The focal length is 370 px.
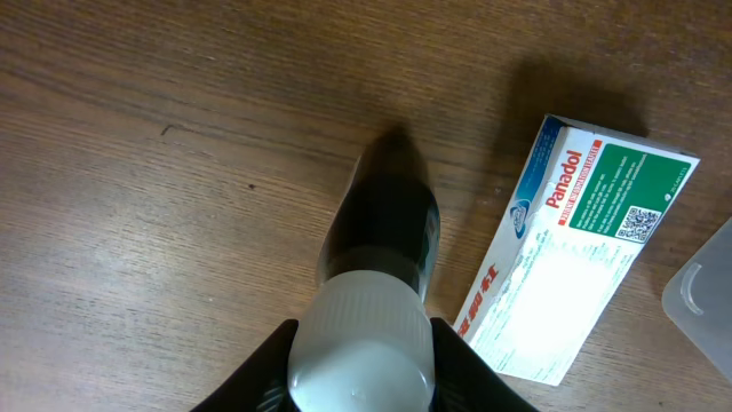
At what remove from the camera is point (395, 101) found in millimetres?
158

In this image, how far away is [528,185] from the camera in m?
0.152

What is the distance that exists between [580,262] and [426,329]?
102 millimetres

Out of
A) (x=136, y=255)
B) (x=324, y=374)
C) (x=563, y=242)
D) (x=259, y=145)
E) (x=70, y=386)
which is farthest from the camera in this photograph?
(x=70, y=386)

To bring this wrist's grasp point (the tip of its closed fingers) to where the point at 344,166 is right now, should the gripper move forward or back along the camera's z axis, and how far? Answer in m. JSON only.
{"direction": "forward", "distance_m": 0.075}

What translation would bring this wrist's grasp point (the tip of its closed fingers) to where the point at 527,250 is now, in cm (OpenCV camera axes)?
(6.5, -1.6, 5.4)

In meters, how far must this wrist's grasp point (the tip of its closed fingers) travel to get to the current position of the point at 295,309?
0.119

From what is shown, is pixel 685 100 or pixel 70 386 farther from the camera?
pixel 70 386

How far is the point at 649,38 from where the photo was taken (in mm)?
142

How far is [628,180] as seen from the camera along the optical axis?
0.441ft

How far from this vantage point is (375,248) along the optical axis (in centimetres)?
9.9

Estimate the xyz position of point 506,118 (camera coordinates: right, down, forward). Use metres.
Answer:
(0.059, -0.038, 0.158)

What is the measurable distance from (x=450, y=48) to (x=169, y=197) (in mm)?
147

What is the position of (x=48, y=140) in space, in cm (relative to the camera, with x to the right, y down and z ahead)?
(-15.2, -3.2, 17.4)

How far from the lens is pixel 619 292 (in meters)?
0.188

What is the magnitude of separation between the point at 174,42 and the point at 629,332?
0.863 feet

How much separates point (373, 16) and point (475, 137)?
0.065m

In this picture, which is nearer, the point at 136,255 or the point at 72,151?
the point at 72,151

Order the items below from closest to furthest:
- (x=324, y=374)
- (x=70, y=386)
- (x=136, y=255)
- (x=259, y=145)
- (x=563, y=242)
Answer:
(x=324, y=374), (x=563, y=242), (x=259, y=145), (x=136, y=255), (x=70, y=386)

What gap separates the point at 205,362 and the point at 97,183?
0.120 meters

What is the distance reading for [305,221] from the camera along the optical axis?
0.183 metres

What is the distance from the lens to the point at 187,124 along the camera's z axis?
0.167 meters

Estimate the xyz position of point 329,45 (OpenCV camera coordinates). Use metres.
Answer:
(-0.016, -0.066, 0.151)

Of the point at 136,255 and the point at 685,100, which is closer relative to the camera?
the point at 685,100

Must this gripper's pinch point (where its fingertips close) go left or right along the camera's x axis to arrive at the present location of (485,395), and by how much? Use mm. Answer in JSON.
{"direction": "right", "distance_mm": 20}

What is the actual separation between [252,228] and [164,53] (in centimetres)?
8.6

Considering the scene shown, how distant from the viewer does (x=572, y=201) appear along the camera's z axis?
13.9 cm
